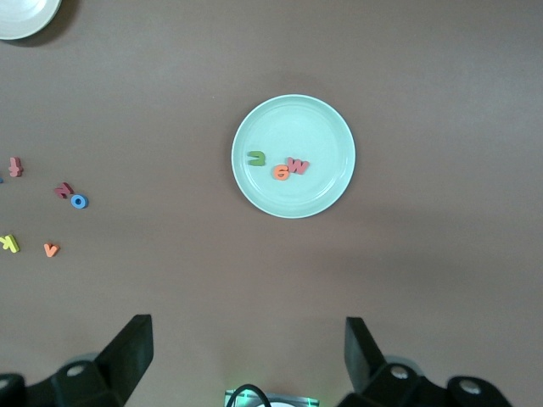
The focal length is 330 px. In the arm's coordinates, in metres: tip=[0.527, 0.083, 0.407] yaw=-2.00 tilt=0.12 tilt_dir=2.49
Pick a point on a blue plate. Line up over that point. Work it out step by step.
Blue plate: at (294, 126)
Where the gripper would land: (271, 185)
Offset right in the picture ≈ 0.040 m
Offset up in the picture ≈ 0.098 m
Picture right, in the arm's axes = (cos(yaw), sin(yaw)) = (cos(-2.00), sin(-2.00)) = (-0.416, -0.909)
Picture up, in the arm's axes = (-sin(yaw), cos(yaw)) = (0.909, -0.416)
Move = offset right × picture right + offset up × picture up = 0.040 × (-0.416, -0.909) + 0.098 × (0.909, -0.416) = (0.072, -0.077) m
Goal = tip + move = (0.527, 0.083) + (0.072, -0.077) = (0.599, 0.006) m
Length of the move = √(0.072² + (-0.077)²) = 0.105 m
Lined up before moving (within 0.02 m)? 0.105 ≥ 0.02, so no
